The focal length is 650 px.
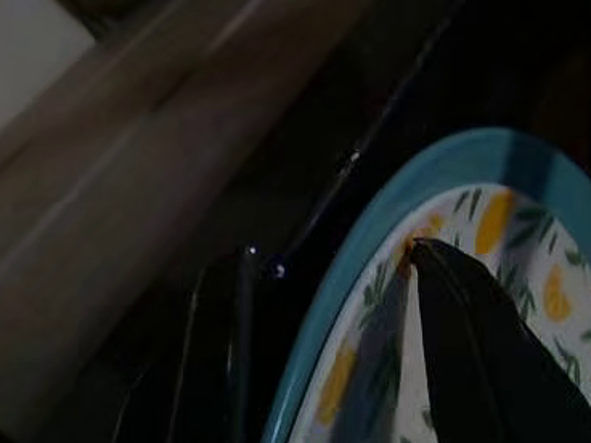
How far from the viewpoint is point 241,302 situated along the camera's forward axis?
0.10 metres

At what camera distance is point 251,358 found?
93 mm

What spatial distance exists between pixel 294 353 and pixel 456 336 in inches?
0.91

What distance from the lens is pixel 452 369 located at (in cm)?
9.5

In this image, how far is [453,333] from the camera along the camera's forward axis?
0.315ft

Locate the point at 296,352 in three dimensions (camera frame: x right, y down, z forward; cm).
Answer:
(0.0, 1.8, 9.2)

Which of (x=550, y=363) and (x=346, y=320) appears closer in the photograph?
(x=550, y=363)

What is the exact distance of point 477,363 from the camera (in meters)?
0.08

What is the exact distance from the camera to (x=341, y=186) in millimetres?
147

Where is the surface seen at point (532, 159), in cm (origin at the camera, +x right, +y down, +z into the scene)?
(5.7, -1.5, 15.8)

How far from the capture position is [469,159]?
0.14 metres

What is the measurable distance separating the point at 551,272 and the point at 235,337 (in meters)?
0.11

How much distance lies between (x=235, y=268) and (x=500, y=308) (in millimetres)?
41

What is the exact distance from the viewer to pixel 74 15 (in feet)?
2.69

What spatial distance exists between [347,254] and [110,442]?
4.9cm

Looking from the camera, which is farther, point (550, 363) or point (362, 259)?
point (362, 259)

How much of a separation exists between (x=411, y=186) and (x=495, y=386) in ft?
0.18

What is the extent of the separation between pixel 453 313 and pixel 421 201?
0.125 ft

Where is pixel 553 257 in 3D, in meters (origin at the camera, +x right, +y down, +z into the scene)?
(0.067, 0.009, 0.171)

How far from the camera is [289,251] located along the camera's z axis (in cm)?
12.2
